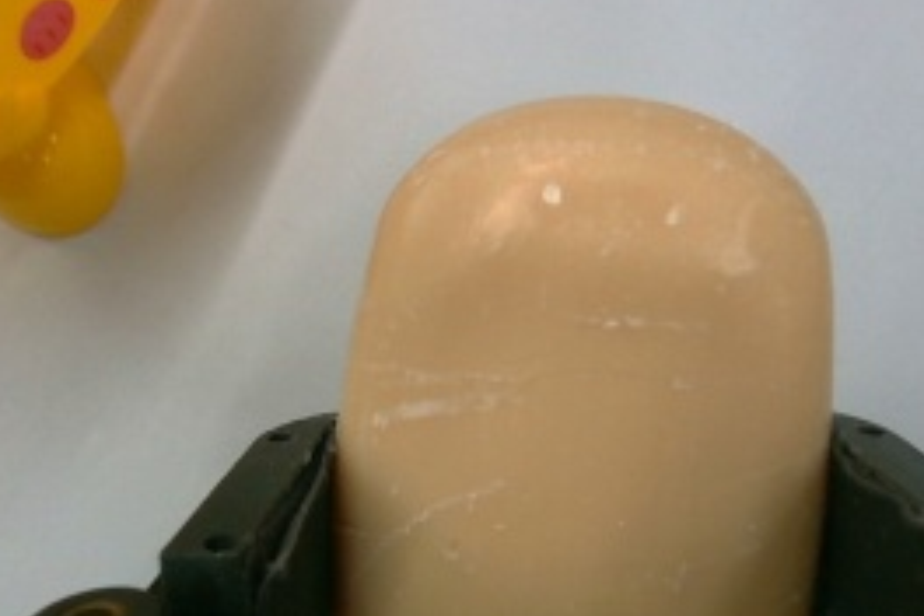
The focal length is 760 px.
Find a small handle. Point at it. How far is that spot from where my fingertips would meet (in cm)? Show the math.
Where the fingertips would meet: pixel (573, 453), depth ≈ 11.2 cm
Small handle: pixel (54, 169), depth ≈ 13.2 cm
Ahead = object depth - fingertip depth = 13.2 - 11.2 = 2.0 cm
Right of the fingertips ≈ -8.9 cm
Down from the fingertips ≈ -4.8 cm
Straight-line distance = √(ahead² + right² + down²) = √(2.0² + (-8.9)² + (-4.8)²) = 10.3 cm
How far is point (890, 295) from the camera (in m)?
0.14
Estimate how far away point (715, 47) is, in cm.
14.4
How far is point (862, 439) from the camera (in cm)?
8.8
